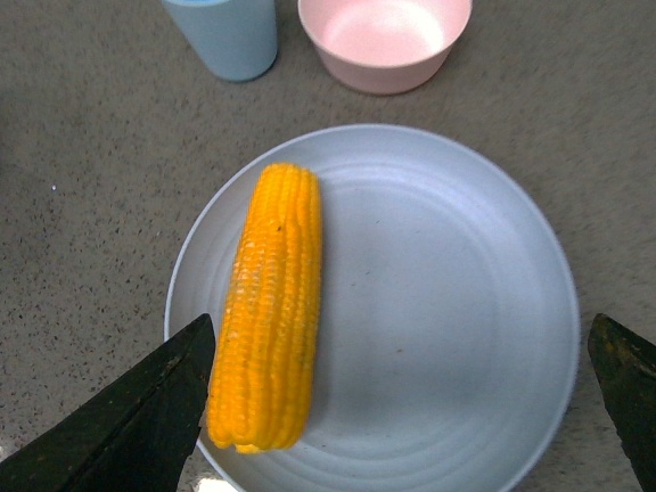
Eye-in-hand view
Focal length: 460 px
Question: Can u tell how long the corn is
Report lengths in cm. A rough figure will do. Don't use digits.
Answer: fifteen centimetres

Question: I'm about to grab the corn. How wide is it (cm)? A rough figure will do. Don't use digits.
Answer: five centimetres

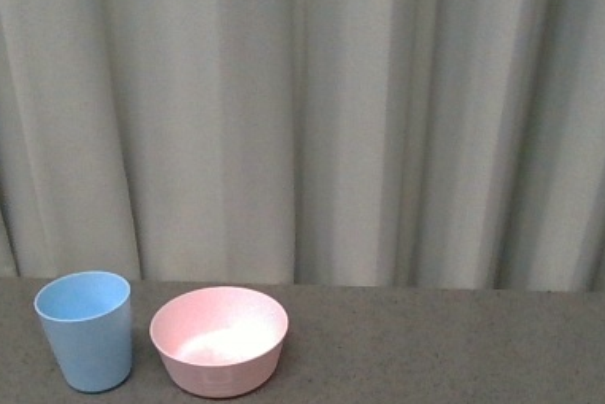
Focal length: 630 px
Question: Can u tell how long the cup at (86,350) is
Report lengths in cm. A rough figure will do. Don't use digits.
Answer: ten centimetres

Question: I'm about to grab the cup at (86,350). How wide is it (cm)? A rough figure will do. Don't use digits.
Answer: seven centimetres

